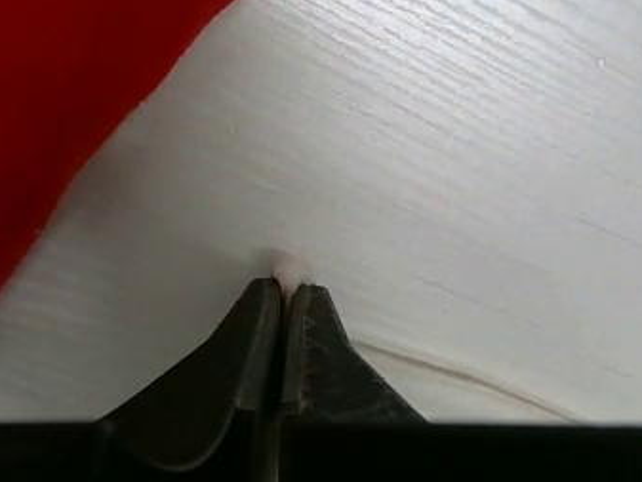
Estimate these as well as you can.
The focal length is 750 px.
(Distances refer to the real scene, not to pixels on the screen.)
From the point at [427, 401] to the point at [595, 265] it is 4.5 centimetres.
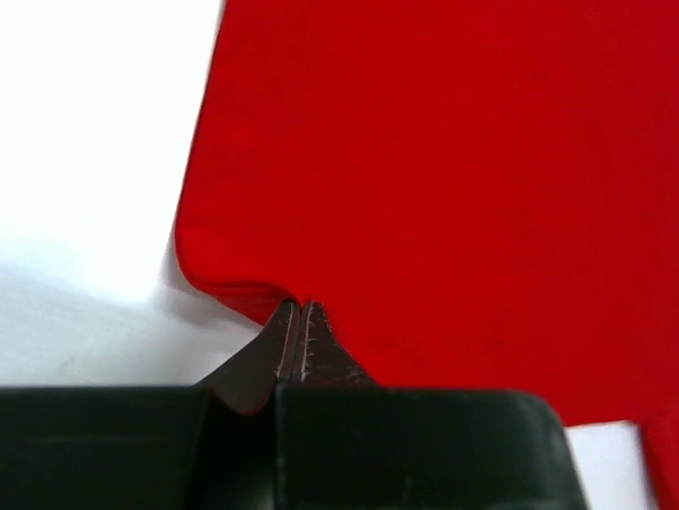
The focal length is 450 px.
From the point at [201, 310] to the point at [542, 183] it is 24.2 centimetres.
